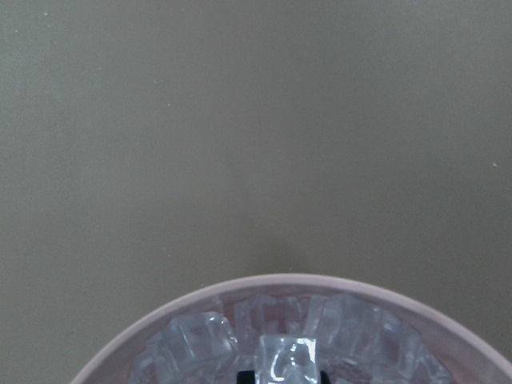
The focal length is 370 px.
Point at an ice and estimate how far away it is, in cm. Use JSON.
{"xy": [280, 356], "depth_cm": 14.6}
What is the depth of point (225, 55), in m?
0.253
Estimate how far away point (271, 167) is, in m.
0.236
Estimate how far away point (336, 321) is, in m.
0.150
